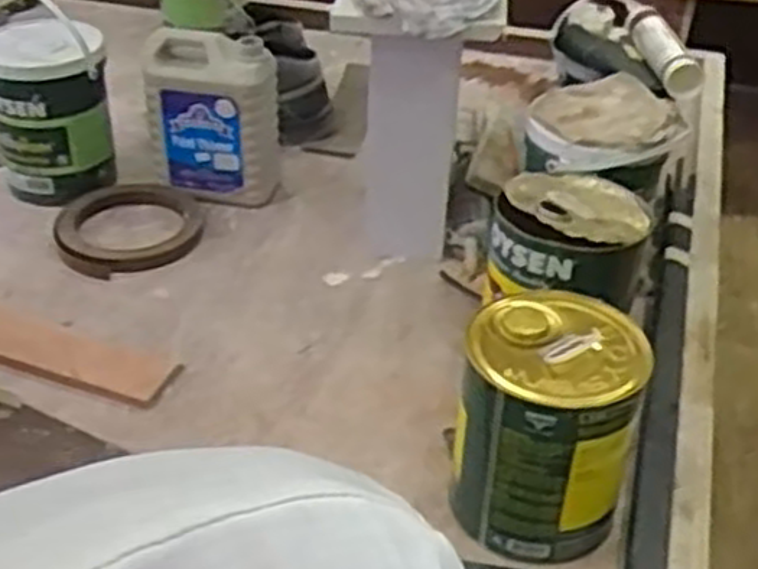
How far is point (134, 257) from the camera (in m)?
1.395
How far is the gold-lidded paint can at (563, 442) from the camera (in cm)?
94.9
